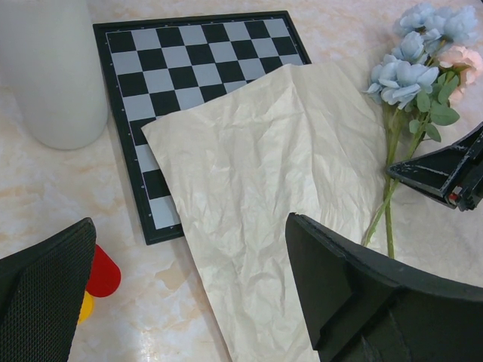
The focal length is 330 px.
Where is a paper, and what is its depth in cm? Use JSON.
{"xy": [268, 154], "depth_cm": 40.9}
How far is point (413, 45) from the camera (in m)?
0.51
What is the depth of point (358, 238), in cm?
43.2
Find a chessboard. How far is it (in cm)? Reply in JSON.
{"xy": [181, 60], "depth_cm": 46.2}
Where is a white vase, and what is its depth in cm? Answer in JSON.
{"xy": [41, 33], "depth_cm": 23.9}
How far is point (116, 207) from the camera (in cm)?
39.7
